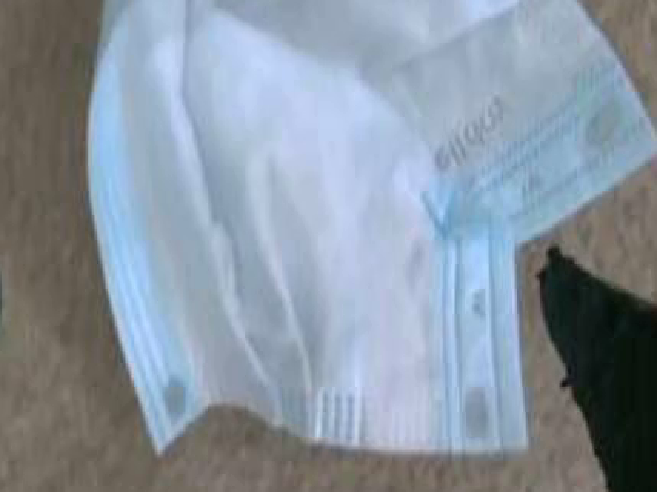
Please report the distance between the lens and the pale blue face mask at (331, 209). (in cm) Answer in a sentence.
In camera coordinates, the pale blue face mask at (331, 209) has a depth of 14.7 cm.

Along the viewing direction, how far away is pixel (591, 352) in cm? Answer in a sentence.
Pixel (591, 352) appears at a camera distance of 12.3 cm.

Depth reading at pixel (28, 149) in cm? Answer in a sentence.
In camera coordinates, pixel (28, 149) has a depth of 16.1 cm.

